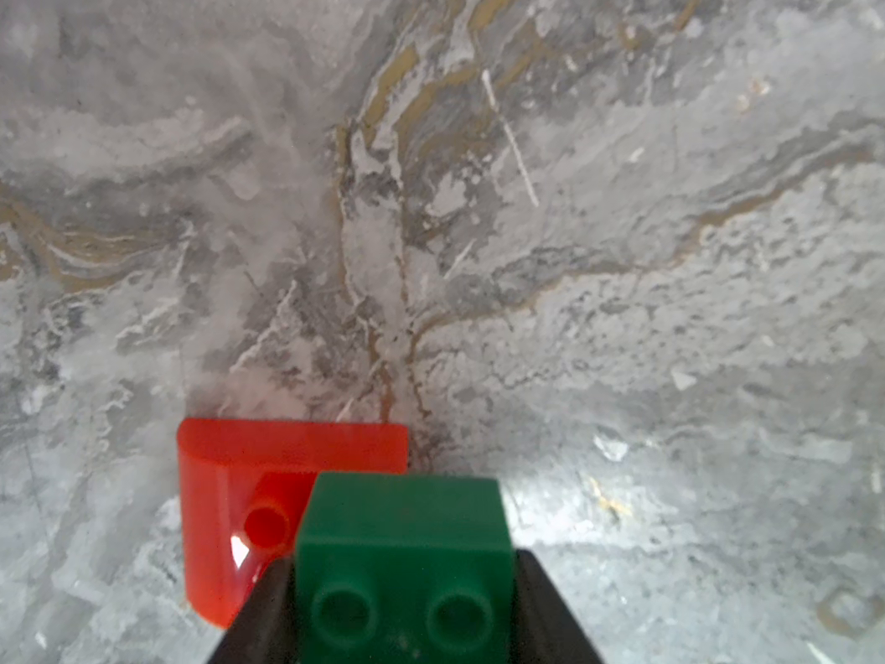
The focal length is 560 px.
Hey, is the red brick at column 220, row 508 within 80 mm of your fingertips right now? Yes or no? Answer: yes
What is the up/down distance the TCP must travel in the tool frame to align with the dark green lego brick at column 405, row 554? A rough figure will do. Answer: Just 16 mm up.
